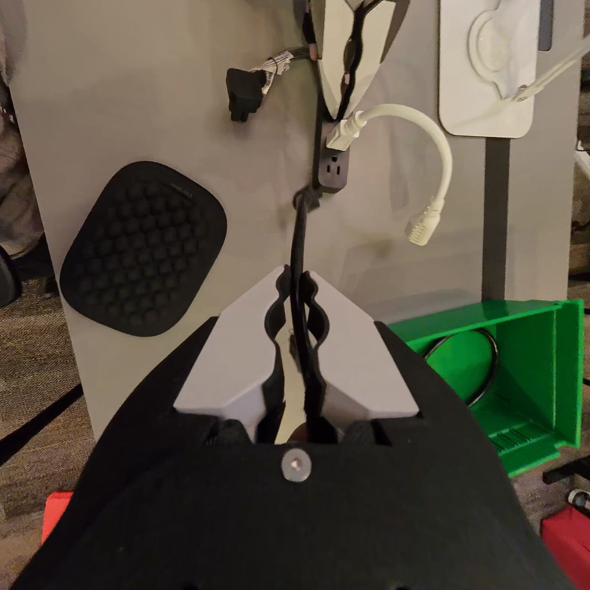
The offset in depth of point (537, 296) relative to point (72, 241) is 163 millimetres.
Point (489, 416) has a depth from the camera of 404 millimetres.
Depth comparison of point (572, 171) and point (383, 364): the farther is point (572, 171).
The camera sees point (450, 337) at a depth of 382 millimetres.
From the viewpoint of this photo, point (454, 295) is 389 millimetres away.
As the crow flies, point (383, 364) to point (572, 171) is 595 millimetres.
Point (489, 416) lies at a distance from point (450, 337) of about 156 millimetres.
Measured point to point, point (537, 296) and point (72, 241) are 682 millimetres apart.
